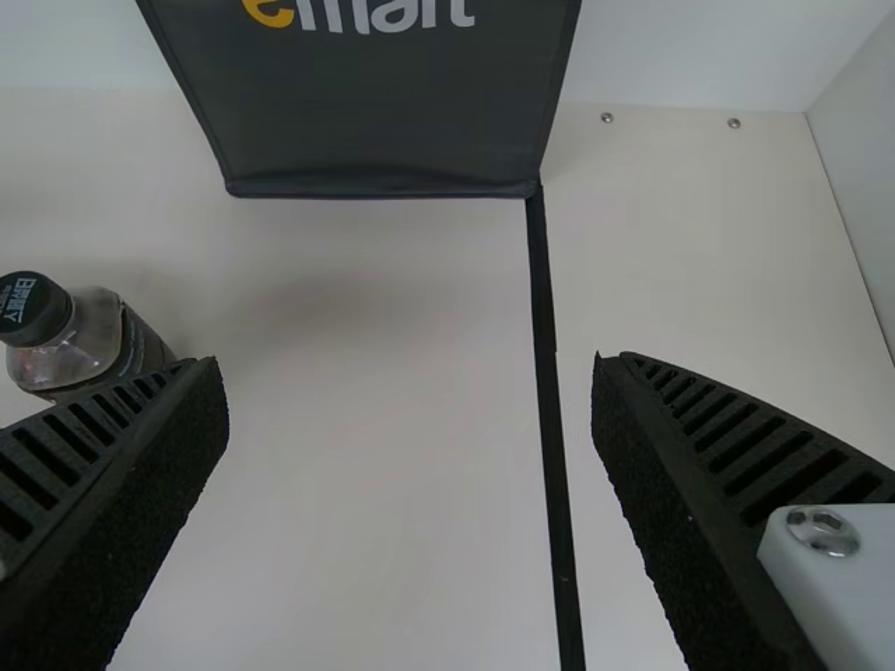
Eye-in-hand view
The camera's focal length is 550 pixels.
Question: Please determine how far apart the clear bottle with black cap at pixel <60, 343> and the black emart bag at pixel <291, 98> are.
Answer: 23.4 centimetres

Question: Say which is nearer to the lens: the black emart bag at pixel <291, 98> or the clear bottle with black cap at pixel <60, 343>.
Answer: The clear bottle with black cap

